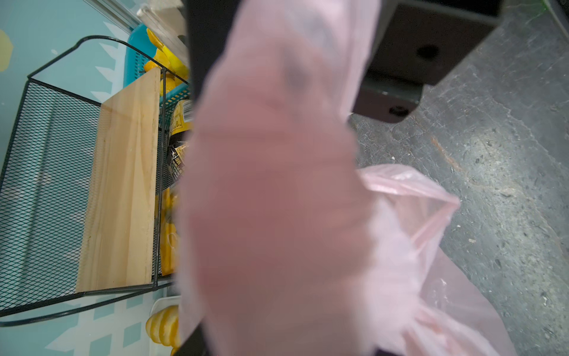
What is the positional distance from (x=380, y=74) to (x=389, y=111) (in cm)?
1.7

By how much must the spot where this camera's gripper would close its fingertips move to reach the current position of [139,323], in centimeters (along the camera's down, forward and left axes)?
(23.7, 31.1, 30.2)

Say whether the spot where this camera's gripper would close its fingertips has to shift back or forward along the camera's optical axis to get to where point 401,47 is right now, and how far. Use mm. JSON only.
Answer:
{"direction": "back", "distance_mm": 27}

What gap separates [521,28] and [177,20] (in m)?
0.424

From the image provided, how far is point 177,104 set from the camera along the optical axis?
371mm

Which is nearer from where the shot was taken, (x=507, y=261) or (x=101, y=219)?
(x=507, y=261)

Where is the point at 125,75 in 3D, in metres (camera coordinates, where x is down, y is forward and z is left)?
(-0.218, 0.479, 0.393)

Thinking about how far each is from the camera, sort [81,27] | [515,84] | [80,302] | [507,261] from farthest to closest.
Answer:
1. [81,27]
2. [80,302]
3. [515,84]
4. [507,261]

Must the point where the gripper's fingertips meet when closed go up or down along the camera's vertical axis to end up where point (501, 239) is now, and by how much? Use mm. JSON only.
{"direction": "down", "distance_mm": 24}

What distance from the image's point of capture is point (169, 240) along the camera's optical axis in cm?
33.4

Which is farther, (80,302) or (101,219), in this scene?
(80,302)

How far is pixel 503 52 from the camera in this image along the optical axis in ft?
0.882

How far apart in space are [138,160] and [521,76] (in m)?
0.517

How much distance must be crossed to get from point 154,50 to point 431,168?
2.241 feet

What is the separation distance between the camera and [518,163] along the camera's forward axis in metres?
0.241

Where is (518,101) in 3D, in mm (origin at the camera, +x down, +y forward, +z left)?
(-83, 253, -293)

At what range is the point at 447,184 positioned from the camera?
10.43 inches

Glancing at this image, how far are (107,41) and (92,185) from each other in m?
0.360

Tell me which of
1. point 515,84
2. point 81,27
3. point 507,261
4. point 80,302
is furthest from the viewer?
point 81,27

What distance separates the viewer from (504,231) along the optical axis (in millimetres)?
234

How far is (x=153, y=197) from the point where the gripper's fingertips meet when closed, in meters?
0.230

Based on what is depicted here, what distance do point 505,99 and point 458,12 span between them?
0.315 metres

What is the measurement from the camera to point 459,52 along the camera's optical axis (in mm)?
63

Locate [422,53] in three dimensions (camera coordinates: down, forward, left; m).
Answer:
(-0.037, 0.067, -0.045)

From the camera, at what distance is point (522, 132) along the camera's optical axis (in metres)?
0.245

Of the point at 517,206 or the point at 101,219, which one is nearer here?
the point at 517,206

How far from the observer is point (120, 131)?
310mm
